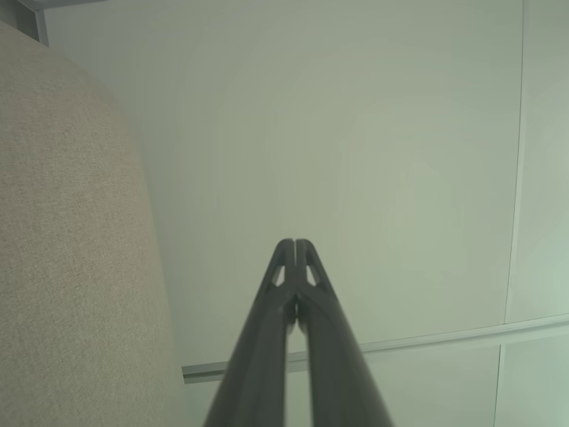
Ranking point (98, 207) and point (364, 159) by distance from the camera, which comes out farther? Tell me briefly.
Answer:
Probably point (364, 159).
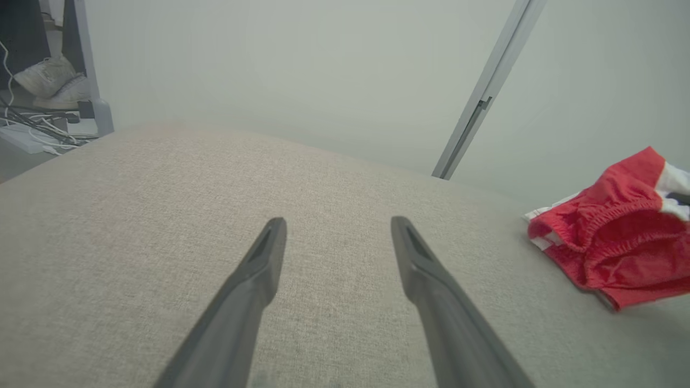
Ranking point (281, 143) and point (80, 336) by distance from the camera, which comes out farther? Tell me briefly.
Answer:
Probably point (281, 143).
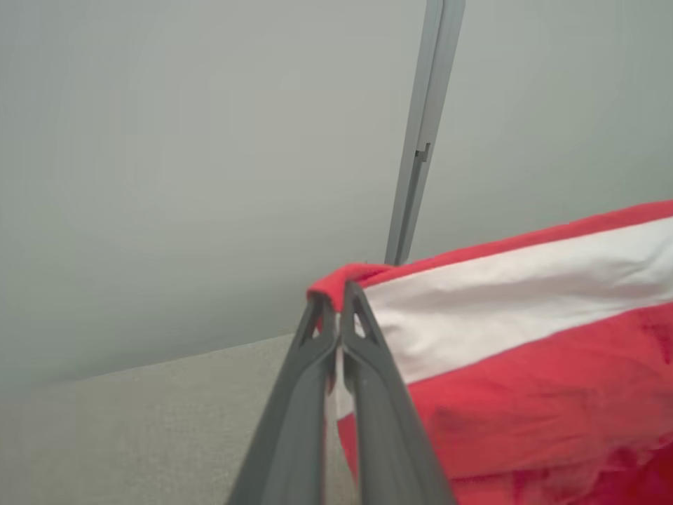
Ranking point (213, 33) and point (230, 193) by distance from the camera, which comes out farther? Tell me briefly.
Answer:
Probably point (230, 193).
